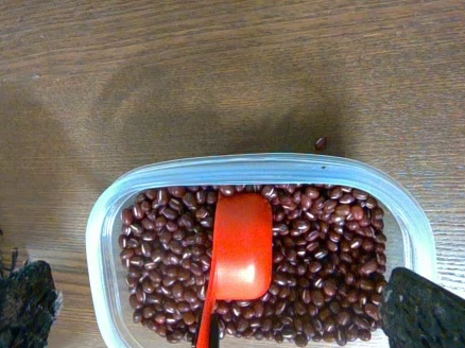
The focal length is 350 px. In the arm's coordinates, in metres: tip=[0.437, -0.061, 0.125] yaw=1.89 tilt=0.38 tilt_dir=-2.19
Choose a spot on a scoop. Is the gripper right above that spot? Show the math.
Scoop: at (243, 220)
Going straight down, the gripper lands at: (258, 210)
Error right in the image ≈ -0.007 m
Error up in the image ≈ -0.004 m
Image right, in the arm's axes = (cos(yaw), sin(yaw)) = (cos(1.89), sin(1.89)) = (-0.314, 0.949)
Image up, in the arm's axes = (-sin(yaw), cos(yaw)) = (-0.949, -0.314)
Move = error right × image right + error up × image up = -0.007 × (-0.314, 0.949) + (-0.004) × (-0.949, -0.314) = (0.006, -0.005) m
Target = tip + move = (0.437, -0.061) + (0.006, -0.005) = (0.443, -0.066) m
Distance to move = √(0.006² + (-0.005)²) = 0.008 m
Lined up (within 0.02 m)? 0.008 < 0.02, so yes
